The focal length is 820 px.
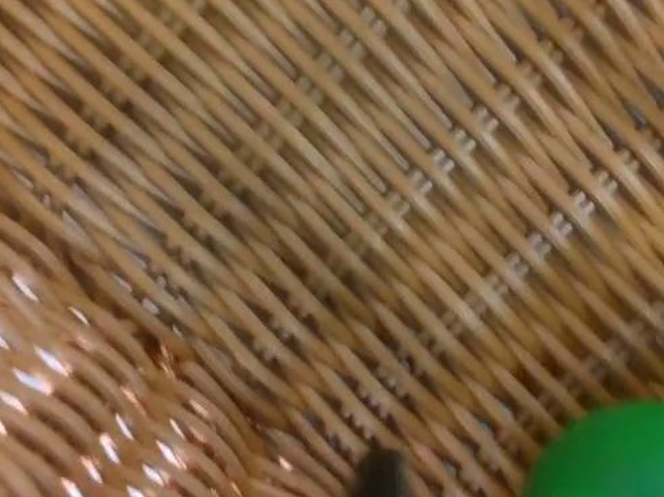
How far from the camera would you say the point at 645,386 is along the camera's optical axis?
0.154 m

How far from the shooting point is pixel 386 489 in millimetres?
100

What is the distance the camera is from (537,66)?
0.148m

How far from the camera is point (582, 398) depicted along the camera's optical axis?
0.505 ft

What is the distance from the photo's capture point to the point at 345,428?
15.4cm

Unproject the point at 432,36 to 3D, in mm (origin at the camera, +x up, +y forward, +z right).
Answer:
(37, 147, 18)

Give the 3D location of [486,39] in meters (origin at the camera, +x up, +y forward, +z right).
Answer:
(0.037, 0.147, 0.027)

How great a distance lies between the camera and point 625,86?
148 mm

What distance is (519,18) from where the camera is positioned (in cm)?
14.7

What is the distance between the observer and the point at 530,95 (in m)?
0.148

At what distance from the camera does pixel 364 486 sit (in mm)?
101
